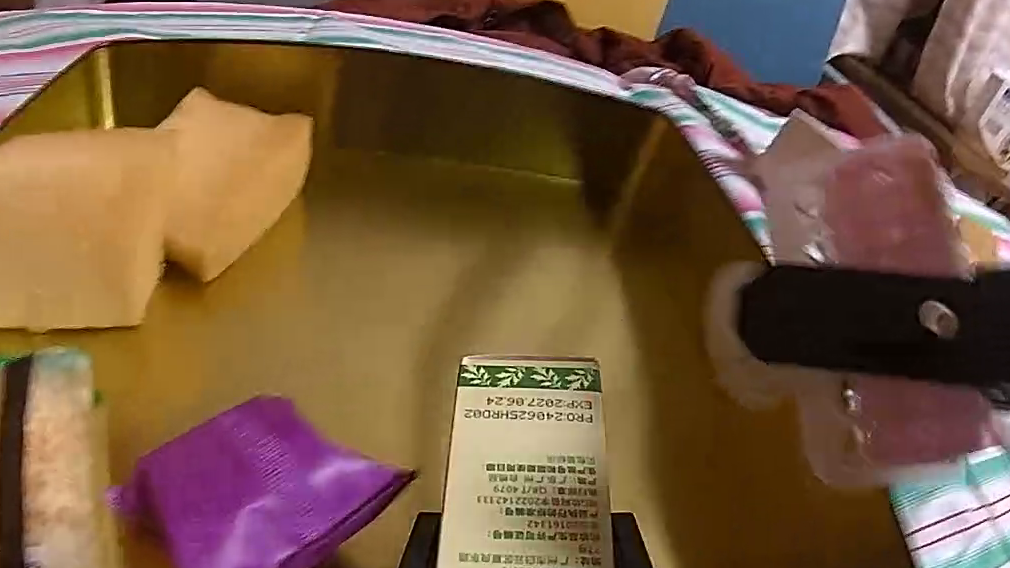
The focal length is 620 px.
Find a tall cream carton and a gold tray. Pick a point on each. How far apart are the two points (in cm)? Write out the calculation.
Tall cream carton: at (525, 520), depth ≈ 10.7 cm
Gold tray: at (498, 190), depth ≈ 27.8 cm
Offset in the image plane ≈ 11.0 cm
Depth offset = 27.8 − 10.7 = 17.1 cm
Straight-line distance = √(offset in the image plane² + depth offset²) = √(11.0² + 17.1²) = 20.3 cm
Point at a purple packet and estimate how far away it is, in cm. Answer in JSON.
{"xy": [258, 510], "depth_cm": 10.5}
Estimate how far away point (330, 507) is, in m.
0.113
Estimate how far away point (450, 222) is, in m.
0.251
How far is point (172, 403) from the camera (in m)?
0.159
